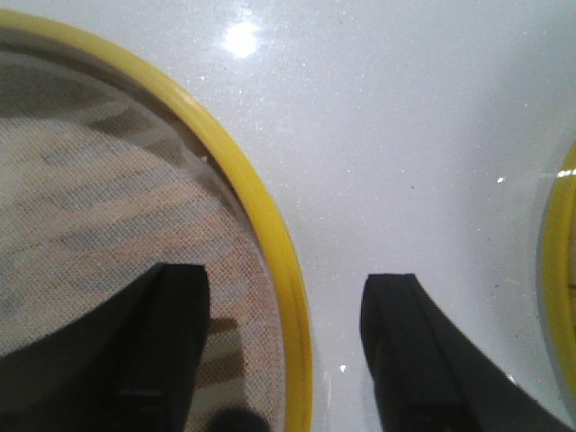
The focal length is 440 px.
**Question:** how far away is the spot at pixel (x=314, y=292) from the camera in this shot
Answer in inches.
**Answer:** 7.1

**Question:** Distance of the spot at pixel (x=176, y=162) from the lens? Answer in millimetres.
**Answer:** 159

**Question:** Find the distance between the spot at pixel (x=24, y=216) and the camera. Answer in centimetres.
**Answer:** 16.1

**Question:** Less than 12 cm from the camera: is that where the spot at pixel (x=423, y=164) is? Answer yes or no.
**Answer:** no

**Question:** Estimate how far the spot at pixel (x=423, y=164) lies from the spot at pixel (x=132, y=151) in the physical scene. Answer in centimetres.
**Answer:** 11.7

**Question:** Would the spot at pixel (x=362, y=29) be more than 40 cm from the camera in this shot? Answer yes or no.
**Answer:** no

